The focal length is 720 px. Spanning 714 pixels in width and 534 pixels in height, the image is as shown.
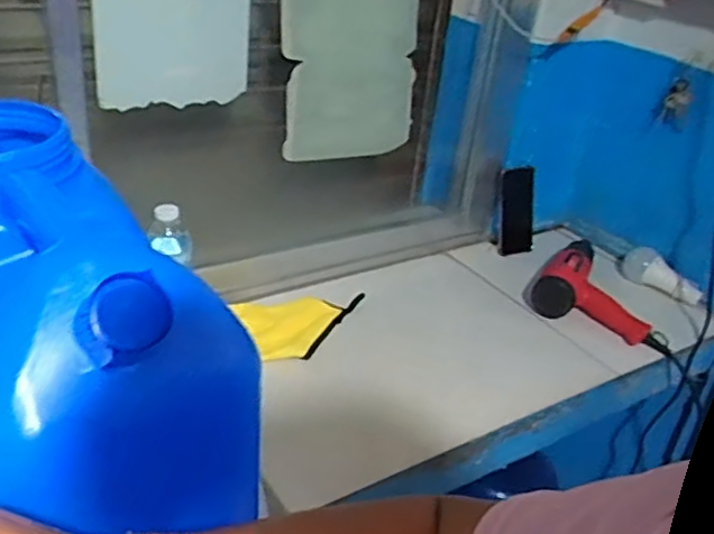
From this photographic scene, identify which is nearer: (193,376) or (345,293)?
(193,376)

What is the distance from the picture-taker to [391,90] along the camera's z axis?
45.79 inches

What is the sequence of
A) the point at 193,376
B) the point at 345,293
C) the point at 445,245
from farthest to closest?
the point at 445,245, the point at 345,293, the point at 193,376

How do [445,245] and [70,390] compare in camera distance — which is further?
[445,245]

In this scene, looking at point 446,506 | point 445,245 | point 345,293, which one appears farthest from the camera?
point 445,245

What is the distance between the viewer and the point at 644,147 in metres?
1.303

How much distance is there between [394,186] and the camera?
1.600 m

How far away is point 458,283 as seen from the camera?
1311mm

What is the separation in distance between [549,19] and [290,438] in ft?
2.733

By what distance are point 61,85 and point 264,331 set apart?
17.15 inches

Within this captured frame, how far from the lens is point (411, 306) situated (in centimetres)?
122.8

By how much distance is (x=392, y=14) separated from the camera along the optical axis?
1126 mm

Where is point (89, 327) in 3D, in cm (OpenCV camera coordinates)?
(-12.4, 2.8, 33.4)

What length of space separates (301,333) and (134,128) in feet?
1.359

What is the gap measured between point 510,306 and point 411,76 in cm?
42.5

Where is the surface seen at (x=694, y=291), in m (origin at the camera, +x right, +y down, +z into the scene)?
(0.620, 0.044, 1.320)

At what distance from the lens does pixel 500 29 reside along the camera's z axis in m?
1.193

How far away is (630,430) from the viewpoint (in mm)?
1322

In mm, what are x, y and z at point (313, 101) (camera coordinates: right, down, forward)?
(-64, -247, 1071)

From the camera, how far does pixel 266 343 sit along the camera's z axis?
1065 millimetres

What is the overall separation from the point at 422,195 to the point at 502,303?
453 millimetres

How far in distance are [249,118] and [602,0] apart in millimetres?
665

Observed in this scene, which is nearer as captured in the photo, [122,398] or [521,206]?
[122,398]
